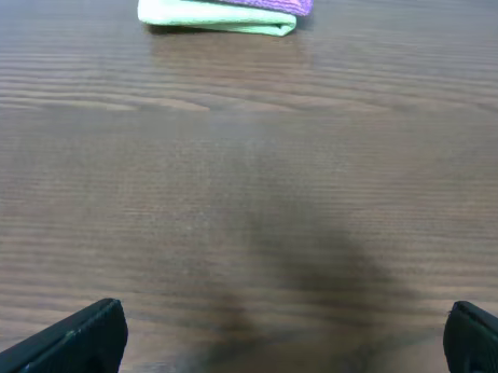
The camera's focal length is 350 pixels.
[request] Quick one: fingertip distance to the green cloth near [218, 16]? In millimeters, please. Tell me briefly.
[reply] 327 mm, roughly.
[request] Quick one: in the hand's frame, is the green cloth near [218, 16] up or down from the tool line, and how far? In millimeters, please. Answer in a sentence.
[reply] Move 79 mm up.
